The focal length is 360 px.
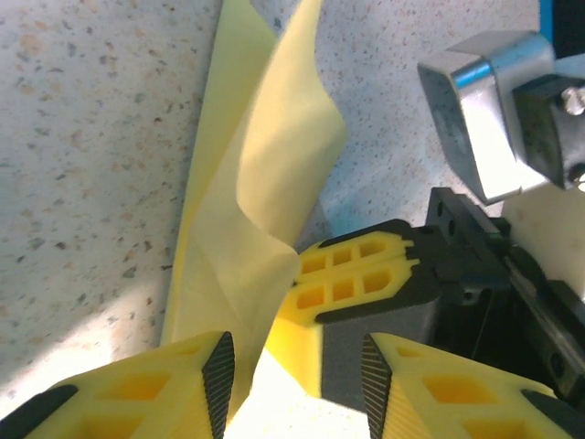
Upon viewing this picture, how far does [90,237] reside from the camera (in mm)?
103

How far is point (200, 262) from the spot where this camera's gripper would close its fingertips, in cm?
5.0

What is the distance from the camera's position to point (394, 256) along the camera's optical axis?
126 millimetres

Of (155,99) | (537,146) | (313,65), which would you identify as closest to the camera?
(537,146)

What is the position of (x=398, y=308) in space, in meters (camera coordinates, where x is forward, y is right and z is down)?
(0.104, 0.031, 0.026)

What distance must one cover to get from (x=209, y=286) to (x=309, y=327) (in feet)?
0.129

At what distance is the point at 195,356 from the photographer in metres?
0.075

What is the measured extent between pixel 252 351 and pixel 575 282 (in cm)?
10.0

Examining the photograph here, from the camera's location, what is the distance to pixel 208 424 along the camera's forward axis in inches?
2.88

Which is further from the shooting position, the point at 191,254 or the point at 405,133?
the point at 405,133

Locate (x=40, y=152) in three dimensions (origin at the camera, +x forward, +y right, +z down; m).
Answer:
(0.093, -0.067, -0.018)

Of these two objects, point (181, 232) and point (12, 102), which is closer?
point (12, 102)

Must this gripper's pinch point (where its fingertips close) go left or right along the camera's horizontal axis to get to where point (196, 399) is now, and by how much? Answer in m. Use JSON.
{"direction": "left", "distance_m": 0.019}

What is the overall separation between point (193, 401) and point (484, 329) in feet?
0.299

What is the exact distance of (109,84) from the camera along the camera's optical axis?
103 millimetres

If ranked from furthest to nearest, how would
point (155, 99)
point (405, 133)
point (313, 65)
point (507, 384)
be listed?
point (405, 133) → point (313, 65) → point (155, 99) → point (507, 384)

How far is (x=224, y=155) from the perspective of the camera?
13.0 cm

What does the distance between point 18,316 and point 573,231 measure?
15.4 cm

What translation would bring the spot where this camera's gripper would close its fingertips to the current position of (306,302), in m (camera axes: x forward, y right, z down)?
(0.035, 0.004, -0.004)

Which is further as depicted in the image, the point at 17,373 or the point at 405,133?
the point at 405,133

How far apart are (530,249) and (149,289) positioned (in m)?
0.130

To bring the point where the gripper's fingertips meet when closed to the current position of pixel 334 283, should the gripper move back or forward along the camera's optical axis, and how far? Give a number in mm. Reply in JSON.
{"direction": "forward", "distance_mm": 33}

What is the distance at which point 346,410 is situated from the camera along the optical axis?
19.7 cm

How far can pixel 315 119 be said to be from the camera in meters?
0.160

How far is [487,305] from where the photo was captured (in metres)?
0.107

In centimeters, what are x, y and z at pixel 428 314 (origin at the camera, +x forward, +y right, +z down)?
(10.4, 4.0, 2.8)
